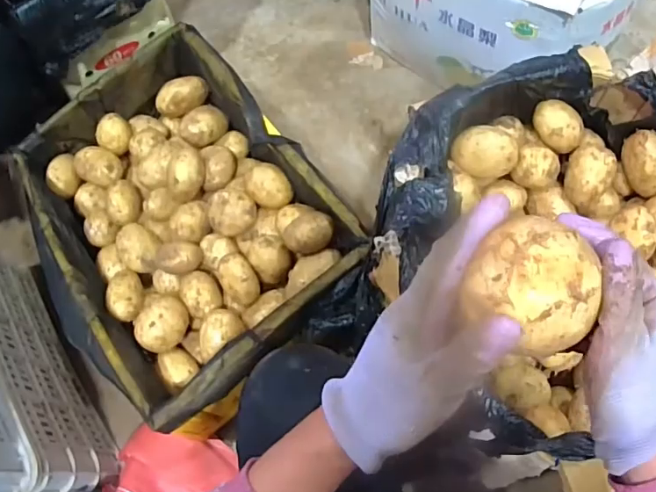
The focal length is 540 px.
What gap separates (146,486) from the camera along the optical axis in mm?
789

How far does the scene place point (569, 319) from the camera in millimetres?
264

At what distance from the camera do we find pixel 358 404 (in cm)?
29.4

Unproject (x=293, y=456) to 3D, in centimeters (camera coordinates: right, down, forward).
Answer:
(-2.4, 12.3, 30.4)

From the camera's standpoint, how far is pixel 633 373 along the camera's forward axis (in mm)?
250

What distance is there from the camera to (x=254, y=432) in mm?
371

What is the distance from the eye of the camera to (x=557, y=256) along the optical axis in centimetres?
26.2

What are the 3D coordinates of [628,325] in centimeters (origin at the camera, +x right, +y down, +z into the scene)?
(16.0, 4.1, 25.6)

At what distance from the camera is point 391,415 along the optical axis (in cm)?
28.1

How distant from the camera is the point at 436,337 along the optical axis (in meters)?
0.28

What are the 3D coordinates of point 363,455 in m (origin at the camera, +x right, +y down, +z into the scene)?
(0.017, 0.117, 0.288)

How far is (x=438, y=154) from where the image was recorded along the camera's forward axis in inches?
24.19
